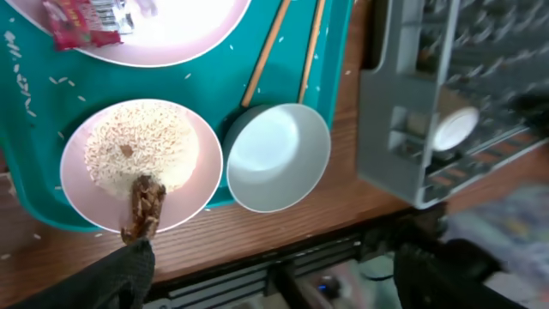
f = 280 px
Which horizontal direction does the pink bowl located at <86, 206> take toward the smooth grey bowl located at <279, 159> in this image, right or left?
1: left
2: right
Answer:
2
Say the robot moves its gripper 3 inches forward in the direction it's pointing. Would the fingertips end up past where they'd be level with the pink bowl located at <86, 206>?
1: Yes
2: No
Answer:
2
Which way — left or right — should the gripper slide to avoid the pale rice-like crumbs located at <137, 150>?
1: right
2: left
Answer:
1
